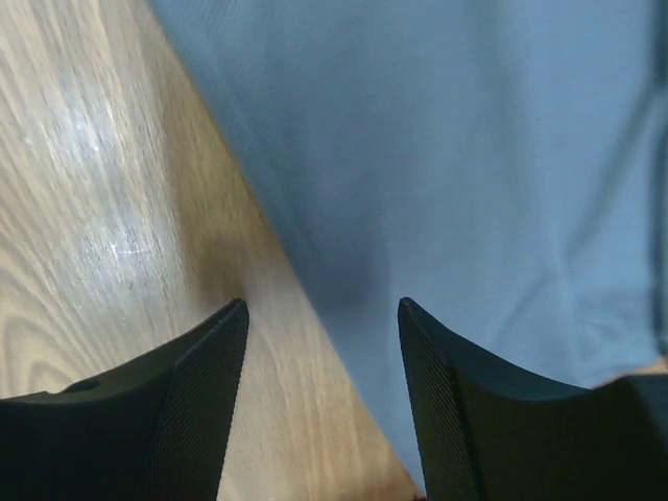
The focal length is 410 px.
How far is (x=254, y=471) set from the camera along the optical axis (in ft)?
0.649

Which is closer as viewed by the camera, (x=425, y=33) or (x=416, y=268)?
(x=425, y=33)

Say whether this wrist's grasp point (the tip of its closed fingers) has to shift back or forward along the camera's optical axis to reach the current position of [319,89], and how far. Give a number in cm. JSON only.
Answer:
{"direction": "back", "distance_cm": 2.7}

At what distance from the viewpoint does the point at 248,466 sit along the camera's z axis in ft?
0.640

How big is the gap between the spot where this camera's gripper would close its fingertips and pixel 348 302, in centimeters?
1.8

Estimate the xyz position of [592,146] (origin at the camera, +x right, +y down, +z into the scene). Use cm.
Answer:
(9.8, -4.1, 15.6)

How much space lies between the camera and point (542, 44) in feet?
0.435

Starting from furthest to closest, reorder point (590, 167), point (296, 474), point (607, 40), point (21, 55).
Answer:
point (296, 474)
point (590, 167)
point (607, 40)
point (21, 55)

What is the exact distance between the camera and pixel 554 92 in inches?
5.58

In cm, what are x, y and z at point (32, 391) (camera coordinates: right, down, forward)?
(-11.2, 5.1, 14.9)

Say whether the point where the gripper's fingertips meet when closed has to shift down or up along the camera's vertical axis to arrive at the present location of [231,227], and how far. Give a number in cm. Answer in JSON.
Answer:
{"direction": "up", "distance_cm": 2.8}

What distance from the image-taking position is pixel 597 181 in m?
0.165

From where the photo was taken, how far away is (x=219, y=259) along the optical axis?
0.143 meters

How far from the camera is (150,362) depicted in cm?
8.9

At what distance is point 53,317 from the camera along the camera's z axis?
5.42 inches

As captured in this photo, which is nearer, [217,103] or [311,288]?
[217,103]

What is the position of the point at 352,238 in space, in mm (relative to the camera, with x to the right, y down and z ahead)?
(6, -5, 149)

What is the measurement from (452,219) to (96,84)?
123 mm

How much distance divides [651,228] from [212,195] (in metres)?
0.193

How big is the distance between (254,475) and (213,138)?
0.162 m

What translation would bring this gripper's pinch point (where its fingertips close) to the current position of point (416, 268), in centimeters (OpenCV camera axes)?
(3.8, -1.3, 1.4)

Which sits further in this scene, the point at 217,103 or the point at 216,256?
the point at 216,256

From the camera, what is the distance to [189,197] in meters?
0.131

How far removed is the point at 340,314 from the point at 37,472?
4.79 inches

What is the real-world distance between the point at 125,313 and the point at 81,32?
8.8 centimetres

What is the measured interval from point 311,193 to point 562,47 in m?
0.097

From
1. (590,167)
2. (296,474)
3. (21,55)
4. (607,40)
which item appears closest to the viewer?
(21,55)
